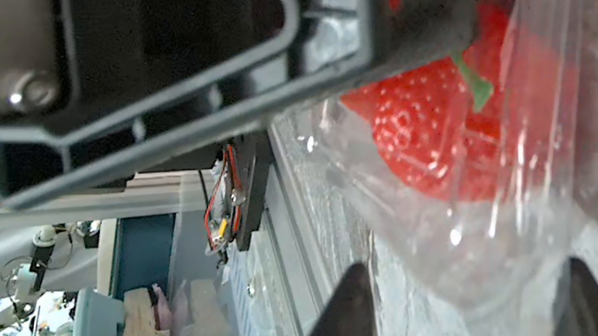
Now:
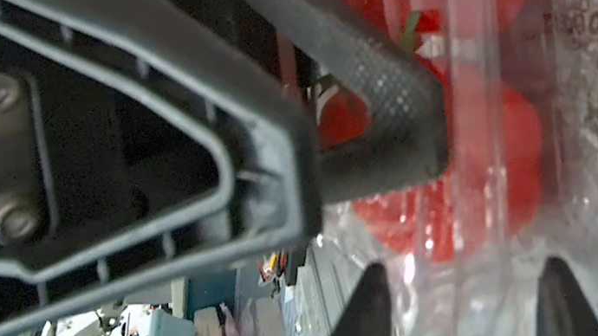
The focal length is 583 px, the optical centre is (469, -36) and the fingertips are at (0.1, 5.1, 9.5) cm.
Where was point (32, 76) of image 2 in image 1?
out of view
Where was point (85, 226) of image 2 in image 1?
[111, 94]
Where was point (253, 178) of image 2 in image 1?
[318, 18]
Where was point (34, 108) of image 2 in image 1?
out of view
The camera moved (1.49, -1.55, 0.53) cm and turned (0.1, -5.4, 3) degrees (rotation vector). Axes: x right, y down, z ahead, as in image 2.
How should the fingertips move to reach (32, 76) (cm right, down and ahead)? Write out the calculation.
Match in image 1: out of view, so can't triangulate
Estimated depth ≈ 9.7 cm
Right of the camera = (x − centre x) × depth ÷ focal length = (32 − 469) × 9.7 ÷ 583 = -7.3 cm
Down from the camera = (y − centre y) × depth ÷ focal length = (76 − (-36)) × 9.7 ÷ 583 = 1.9 cm
From the fingertips = (right, down, depth) − fingertips = (-7.3, 1.9, 9.7) − (0.1, 5.1, 9.5) = (-7.4, -3.2, 0.2) cm
Would the fingertips close on that exact spot? no
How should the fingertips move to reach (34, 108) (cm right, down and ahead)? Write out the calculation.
Match in image 1: out of view, so can't triangulate
Estimated depth ≈ 9.8 cm
Right of the camera = (x − centre x) × depth ÷ focal length = (34 − 469) × 9.8 ÷ 583 = -7.3 cm
Down from the camera = (y − centre y) × depth ÷ focal length = (108 − (-36)) × 9.8 ÷ 583 = 2.4 cm
From the fingertips = (right, down, depth) − fingertips = (-7.3, 2.4, 9.8) − (0.1, 5.1, 9.5) = (-7.4, -2.7, 0.3) cm
Would the fingertips close on that exact spot? no
